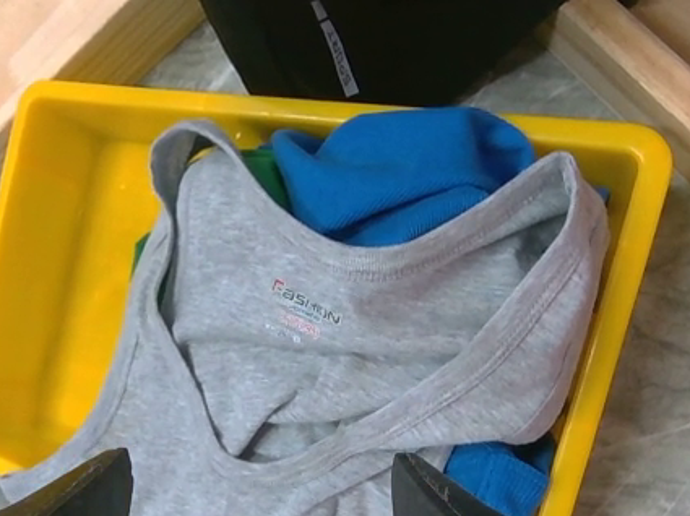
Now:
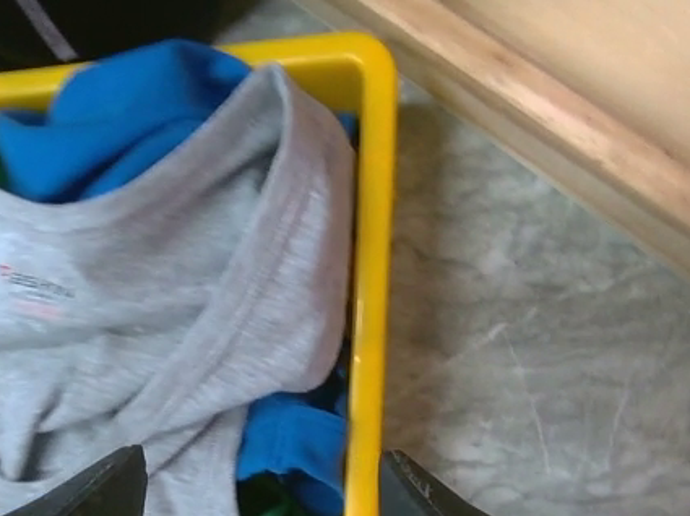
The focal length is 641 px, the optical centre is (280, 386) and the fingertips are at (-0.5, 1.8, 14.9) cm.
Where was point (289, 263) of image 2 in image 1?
[538, 335]
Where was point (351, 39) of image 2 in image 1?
[634, 131]
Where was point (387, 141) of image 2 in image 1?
[648, 232]
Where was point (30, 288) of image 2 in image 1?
[298, 305]
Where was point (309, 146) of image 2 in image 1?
[581, 234]
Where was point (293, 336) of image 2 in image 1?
[523, 398]
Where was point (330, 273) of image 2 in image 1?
[570, 349]
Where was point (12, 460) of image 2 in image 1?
[238, 439]
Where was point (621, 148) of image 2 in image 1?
out of view
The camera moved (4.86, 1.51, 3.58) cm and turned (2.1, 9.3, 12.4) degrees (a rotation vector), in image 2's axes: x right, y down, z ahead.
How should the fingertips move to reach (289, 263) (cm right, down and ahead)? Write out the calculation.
In image 1: (538, 335)
Lens distortion: small
Corrected for the turn = (538, 335) rotated by (-2.1, -9.3, -12.4) degrees = (410, 320)
Parallax in x = 410 - 289 = 121 px
Pixels from centre = 410 - 280 = 130 px
Depth = (focal length · move right - pixels from centre · move ahead) / parallax = (641 · 4.86 - 130 · 3.58) / 121 = (3115.26 - 465.4) / 121 = 2649.86 / 121 = 21.9 cm
Right of the camera = (x - centre x) · depth / focal length = (289 - 280) · 21.9 / 641 = 0.3 cm
Down from the camera = (y - centre y) · depth / focal length = (263 - 386) · 21.9 / 641 = -4.2 cm
From the fingertips = (right, down, depth) - fingertips = (0.3, -4.2, 21.9) - (-0.5, 1.8, 14.9) = (0.8, -6.0, 7.0) cm
Would the fingertips close on that exact spot? no
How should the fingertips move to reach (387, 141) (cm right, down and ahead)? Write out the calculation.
In image 1: (648, 232)
Lens distortion: small
Corrected for the turn = (648, 232) rotated by (-2.1, -9.3, -12.4) degrees = (484, 208)
Parallax in x = 484 - 387 = 97 px
Pixels from centre = 484 - 280 = 204 px
Depth = (focal length · move right - pixels from centre · move ahead) / parallax = (641 · 4.86 - 204 · 3.58) / 97 = (3115.26 - 730.32) / 97 = 2384.94 / 97 = 24.6 cm
Right of the camera = (x - centre x) · depth / focal length = (387 - 280) · 24.6 / 641 = 4.1 cm
Down from the camera = (y - centre y) · depth / focal length = (141 - 386) · 24.6 / 641 = -9.4 cm
From the fingertips = (right, down, depth) - fingertips = (4.1, -9.4, 24.6) - (-0.5, 1.8, 14.9) = (4.6, -11.2, 9.7) cm
Would the fingertips close on that exact spot? no
